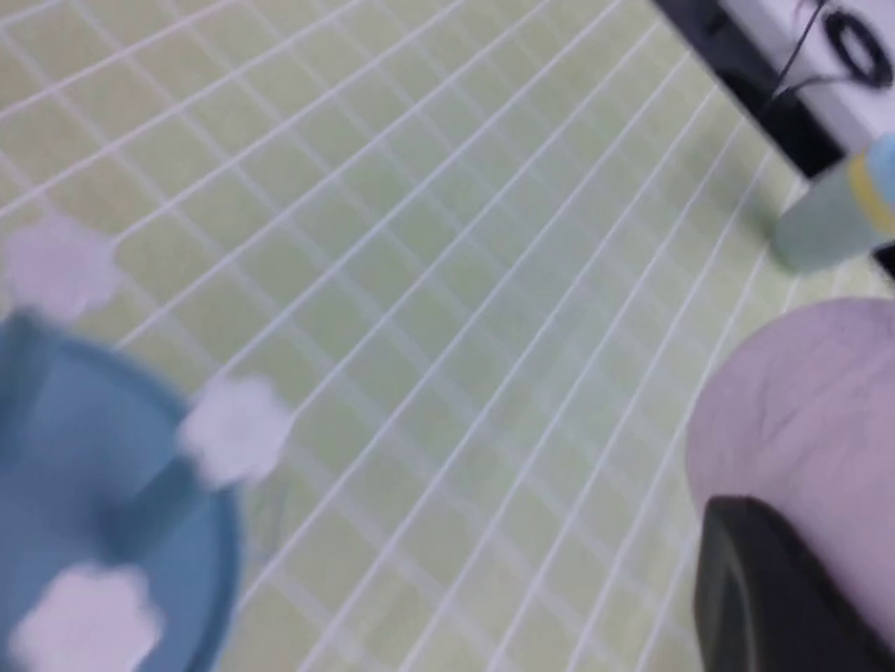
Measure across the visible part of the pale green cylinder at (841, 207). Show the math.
Physical size ~ 6.9 cm
Edge pixels: (823, 173), (865, 251)
Size in the image = sqrt((865 - 823)**2 + (251 - 173)**2) = 89 px
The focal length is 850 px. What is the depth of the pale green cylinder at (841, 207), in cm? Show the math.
Depth = focal length * physical size / size in the image = 850 * 6.9 / 89 = 65.9 cm
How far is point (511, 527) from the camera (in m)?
0.423
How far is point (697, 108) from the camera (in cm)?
72.1
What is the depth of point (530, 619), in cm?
40.2
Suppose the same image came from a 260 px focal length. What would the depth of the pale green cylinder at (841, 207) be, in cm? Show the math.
Depth = focal length * physical size / size in the image = 260 * 6.9 / 89 = 20.2 cm
